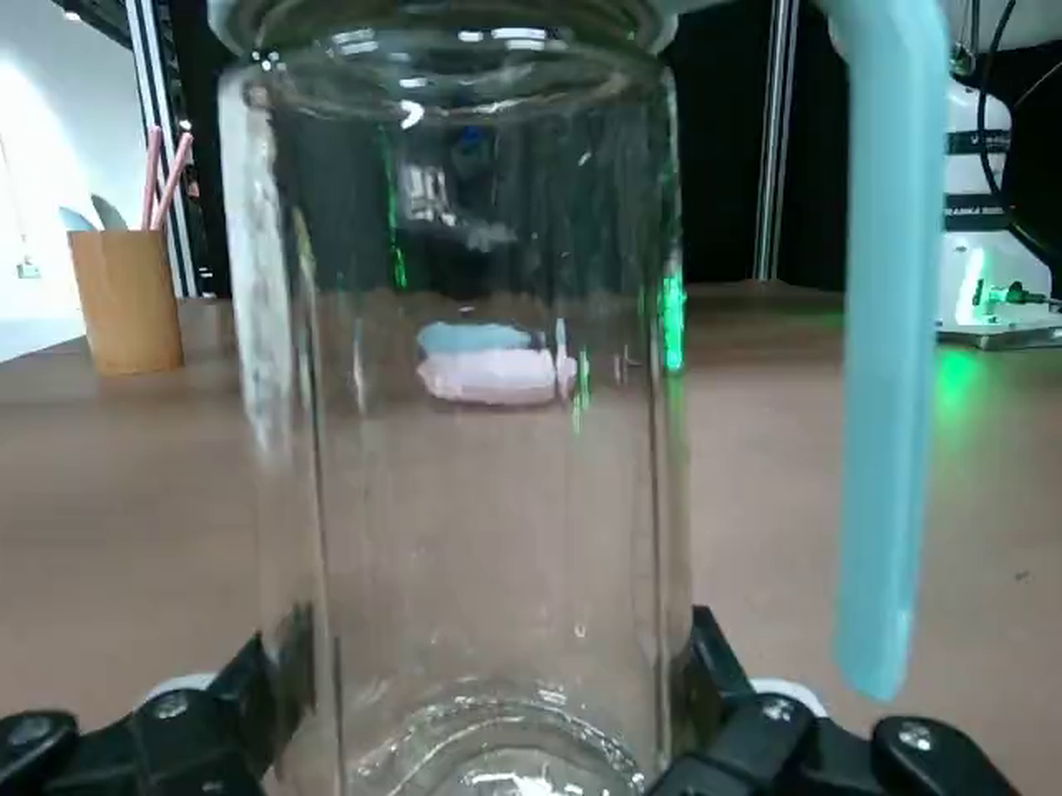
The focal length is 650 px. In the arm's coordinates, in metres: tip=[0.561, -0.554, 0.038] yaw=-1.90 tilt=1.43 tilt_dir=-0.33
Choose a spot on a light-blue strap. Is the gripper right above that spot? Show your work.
Light-blue strap: pixel (888, 332)
Where the gripper would land: (507, 748)
Offset right in the picture ≈ 0.059 m
Offset up in the picture ≈ -0.052 m, ignoring height (the point only appears above the landing spot because of the viewpoint)
Picture right, in the arm's axes = (cos(yaw), sin(yaw)) = (cos(-1.90), sin(-1.90)) = (-0.323, -0.946)
Picture up, in the arm's axes = (-sin(yaw), cos(yaw)) = (0.946, -0.323)
Move = offset right × picture right + offset up × picture up = 0.059 × (-0.323, -0.946) + (-0.052) × (0.946, -0.323) = (-0.068, -0.039) m
Goal = tip + move = (0.561, -0.554) + (-0.068, -0.039) = (0.493, -0.593) m
Length of the move = √((-0.068)² + (-0.039)²) = 0.078 m
Lined up (within 0.02 m)? 0.078 ≥ 0.02, so no
